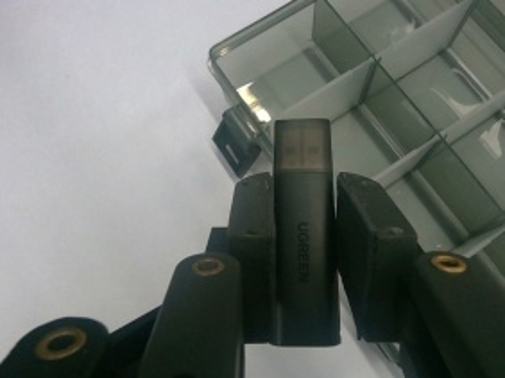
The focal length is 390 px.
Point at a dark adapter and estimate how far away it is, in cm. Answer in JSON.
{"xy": [305, 325], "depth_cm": 9.0}
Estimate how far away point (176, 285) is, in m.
0.07
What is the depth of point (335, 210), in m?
0.10
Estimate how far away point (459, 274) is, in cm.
6.8
